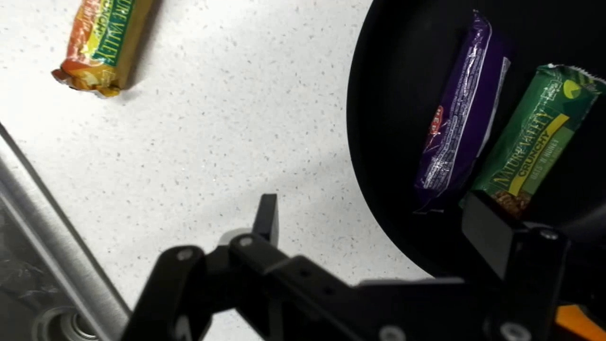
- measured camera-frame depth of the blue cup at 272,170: Blue cup not visible
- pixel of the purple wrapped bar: 461,118
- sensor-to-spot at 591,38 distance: 249 millimeters
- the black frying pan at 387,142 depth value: 271 millimeters
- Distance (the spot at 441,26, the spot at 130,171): 272 millimeters
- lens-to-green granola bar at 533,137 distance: 245 millimeters
